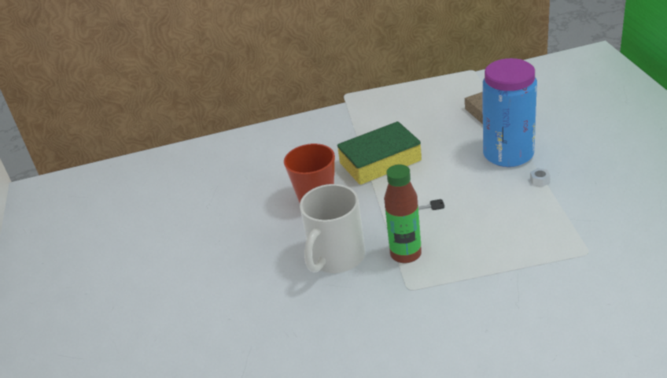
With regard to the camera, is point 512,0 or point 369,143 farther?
point 512,0

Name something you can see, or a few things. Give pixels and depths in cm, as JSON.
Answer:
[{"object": "key", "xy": [434, 205], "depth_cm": 111.9}, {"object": "jar", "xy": [509, 112], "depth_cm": 110.7}, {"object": "bottle", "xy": [402, 216], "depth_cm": 98.6}, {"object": "sponge", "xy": [379, 152], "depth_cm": 118.2}]

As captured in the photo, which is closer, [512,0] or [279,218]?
[279,218]

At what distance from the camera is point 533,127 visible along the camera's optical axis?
44.98 inches

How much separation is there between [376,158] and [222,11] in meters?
0.52

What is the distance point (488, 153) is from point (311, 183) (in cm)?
28.1

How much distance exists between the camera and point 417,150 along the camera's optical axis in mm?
1197

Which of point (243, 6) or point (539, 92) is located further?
point (243, 6)

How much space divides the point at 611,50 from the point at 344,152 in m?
0.58

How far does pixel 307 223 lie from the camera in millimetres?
1005

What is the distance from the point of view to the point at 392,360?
911 mm

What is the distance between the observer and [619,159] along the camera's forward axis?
1.16 meters

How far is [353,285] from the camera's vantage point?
40.05 inches

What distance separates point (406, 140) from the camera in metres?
1.20

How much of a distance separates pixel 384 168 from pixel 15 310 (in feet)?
1.87

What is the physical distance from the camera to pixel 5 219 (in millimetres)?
1234

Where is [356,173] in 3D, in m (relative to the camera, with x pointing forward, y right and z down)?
(1.175, 0.035, -0.023)

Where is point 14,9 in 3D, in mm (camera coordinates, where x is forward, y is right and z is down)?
(1399, -580, -326)
